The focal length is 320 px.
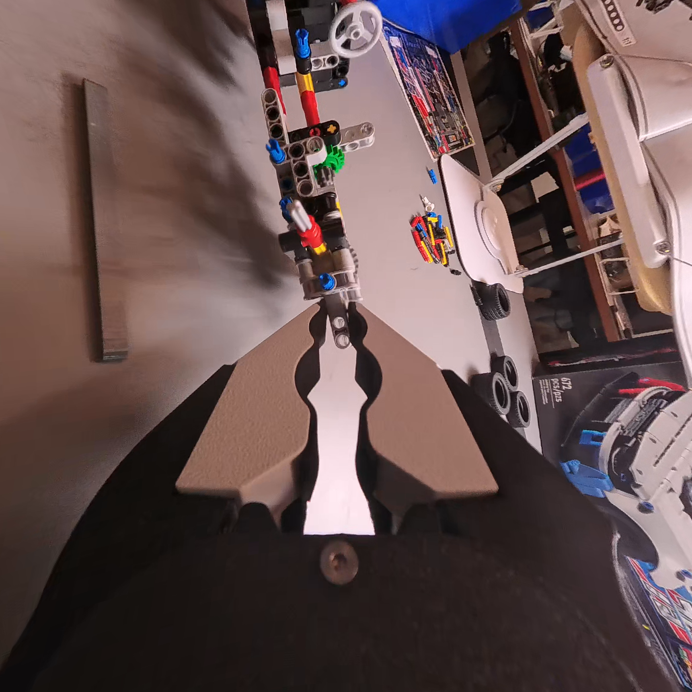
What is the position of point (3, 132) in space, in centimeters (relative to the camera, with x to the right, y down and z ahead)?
(-12.5, -7.8, 11.3)

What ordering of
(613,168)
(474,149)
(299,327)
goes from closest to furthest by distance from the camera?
(299,327) → (613,168) → (474,149)

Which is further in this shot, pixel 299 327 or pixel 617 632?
pixel 299 327

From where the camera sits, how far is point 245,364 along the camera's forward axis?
9.6 centimetres

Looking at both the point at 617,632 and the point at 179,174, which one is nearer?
the point at 617,632

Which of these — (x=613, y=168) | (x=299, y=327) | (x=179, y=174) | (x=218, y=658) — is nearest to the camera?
(x=218, y=658)

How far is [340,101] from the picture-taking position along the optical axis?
0.882 ft

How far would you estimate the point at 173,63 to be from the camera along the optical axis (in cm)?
16.6

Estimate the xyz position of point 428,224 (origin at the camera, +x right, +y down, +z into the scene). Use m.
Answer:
(0.085, -0.126, 0.329)

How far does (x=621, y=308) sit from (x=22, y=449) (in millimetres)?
1957

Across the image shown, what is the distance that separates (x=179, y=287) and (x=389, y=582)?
0.144 metres

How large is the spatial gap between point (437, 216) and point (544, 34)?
6.404 feet

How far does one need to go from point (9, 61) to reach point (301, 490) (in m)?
0.190

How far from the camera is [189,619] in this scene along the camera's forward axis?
45mm

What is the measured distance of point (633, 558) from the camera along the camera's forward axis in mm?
357

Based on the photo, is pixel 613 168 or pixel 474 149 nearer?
pixel 613 168

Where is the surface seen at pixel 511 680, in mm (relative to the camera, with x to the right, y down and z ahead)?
(20, 40, 41)

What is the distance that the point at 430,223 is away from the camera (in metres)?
0.334

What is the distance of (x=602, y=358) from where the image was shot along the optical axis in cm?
44.4

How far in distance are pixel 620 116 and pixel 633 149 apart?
0.114 ft

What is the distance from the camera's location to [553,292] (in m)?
1.796

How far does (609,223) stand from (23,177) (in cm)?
226.5

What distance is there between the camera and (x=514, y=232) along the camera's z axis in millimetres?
1971
